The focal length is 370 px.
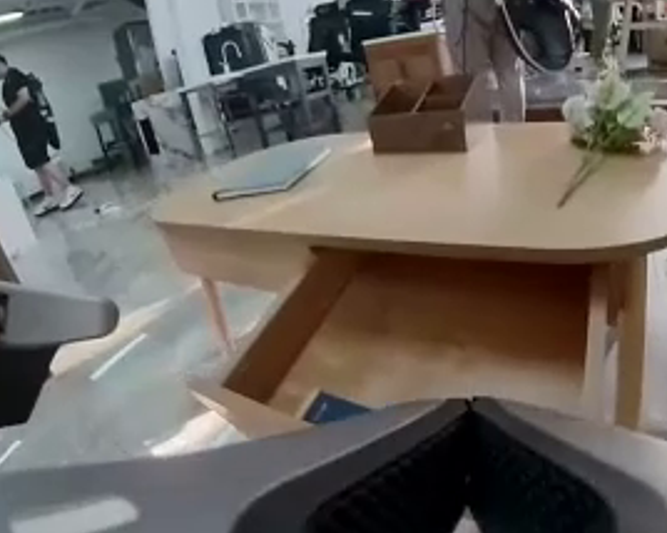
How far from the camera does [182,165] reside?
408.5 cm

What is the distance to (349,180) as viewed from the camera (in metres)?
0.57

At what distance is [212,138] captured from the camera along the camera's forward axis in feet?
13.95

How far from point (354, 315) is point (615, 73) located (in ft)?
1.61

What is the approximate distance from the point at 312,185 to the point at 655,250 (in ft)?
1.59

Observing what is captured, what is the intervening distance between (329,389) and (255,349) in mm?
85

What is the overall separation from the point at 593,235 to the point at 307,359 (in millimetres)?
330

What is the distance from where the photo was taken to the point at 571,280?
36.2cm

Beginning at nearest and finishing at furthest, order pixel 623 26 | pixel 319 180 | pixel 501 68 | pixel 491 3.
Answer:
pixel 319 180 → pixel 491 3 → pixel 501 68 → pixel 623 26

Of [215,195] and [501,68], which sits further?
[501,68]

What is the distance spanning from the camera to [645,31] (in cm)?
201.3

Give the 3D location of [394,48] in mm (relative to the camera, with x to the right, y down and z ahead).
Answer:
(329, -1444, 2243)

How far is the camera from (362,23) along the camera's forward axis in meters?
3.30

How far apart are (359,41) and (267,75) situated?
99.4 centimetres

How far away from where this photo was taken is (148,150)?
14.254 ft

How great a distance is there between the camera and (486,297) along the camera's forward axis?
15.86 inches

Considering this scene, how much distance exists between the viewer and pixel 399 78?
2.34 meters

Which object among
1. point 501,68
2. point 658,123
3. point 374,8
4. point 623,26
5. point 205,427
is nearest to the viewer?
point 658,123

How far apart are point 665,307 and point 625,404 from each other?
469 mm

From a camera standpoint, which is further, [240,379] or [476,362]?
[240,379]

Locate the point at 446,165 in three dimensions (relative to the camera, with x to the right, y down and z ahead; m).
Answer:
(0.161, -0.149, 0.521)

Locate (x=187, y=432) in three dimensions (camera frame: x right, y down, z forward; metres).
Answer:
(-0.336, 0.364, 0.854)

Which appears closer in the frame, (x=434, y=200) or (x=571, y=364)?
(x=571, y=364)
